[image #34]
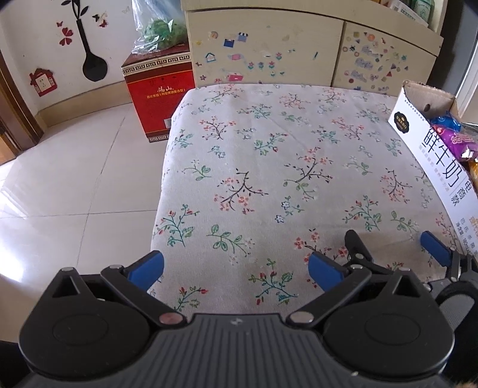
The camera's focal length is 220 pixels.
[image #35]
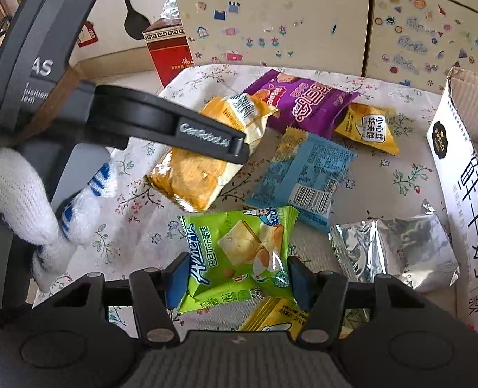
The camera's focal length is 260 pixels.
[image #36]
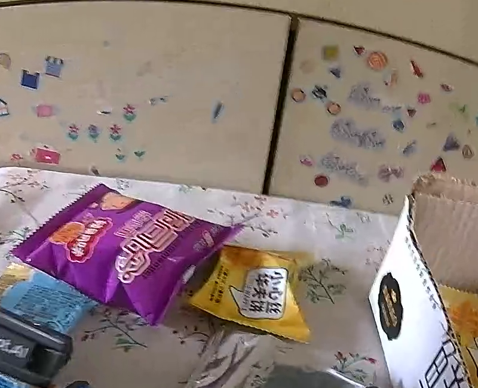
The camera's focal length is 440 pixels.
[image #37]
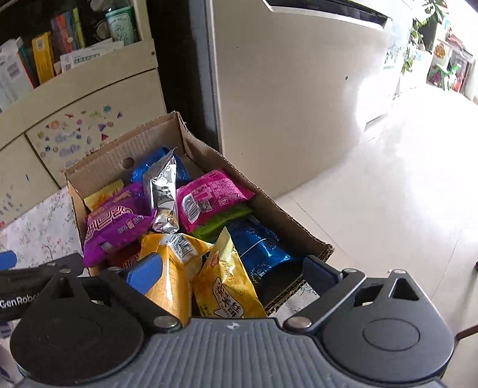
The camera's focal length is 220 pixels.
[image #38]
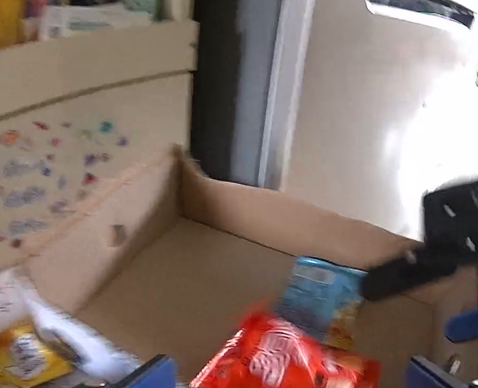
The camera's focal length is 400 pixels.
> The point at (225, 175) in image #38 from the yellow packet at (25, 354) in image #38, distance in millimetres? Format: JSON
{"value_mm": 382}
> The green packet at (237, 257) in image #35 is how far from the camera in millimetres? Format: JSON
{"value_mm": 124}
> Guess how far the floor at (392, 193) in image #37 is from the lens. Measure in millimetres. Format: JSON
{"value_mm": 752}
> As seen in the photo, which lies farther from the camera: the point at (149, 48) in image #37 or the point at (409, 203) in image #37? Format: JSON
{"value": "point at (409, 203) in image #37"}
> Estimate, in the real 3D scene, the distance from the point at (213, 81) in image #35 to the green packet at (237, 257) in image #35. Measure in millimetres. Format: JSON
{"value_mm": 288}
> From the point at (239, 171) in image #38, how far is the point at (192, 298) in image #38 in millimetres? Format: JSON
{"value_mm": 272}
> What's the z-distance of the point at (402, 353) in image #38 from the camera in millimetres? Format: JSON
{"value_mm": 269}
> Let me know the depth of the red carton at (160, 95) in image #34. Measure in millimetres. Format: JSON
{"value_mm": 560}
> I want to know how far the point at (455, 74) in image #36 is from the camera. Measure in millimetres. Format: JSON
{"value_mm": 301}
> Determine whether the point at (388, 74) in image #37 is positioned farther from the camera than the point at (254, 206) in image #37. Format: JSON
{"value": true}
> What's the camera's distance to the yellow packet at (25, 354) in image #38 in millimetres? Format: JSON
{"value_mm": 251}
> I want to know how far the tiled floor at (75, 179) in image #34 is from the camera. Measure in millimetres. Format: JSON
{"value_mm": 637}
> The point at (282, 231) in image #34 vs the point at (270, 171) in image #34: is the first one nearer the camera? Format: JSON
{"value": true}
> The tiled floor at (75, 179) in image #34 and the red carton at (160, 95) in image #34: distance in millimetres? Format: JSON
{"value_mm": 426}
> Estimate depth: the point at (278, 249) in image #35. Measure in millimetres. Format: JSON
{"value_mm": 123}
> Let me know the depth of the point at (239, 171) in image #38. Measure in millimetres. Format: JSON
{"value_mm": 555}
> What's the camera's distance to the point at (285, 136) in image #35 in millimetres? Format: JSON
{"value_mm": 229}
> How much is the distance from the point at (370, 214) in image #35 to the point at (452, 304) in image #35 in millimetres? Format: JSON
{"value_mm": 103}
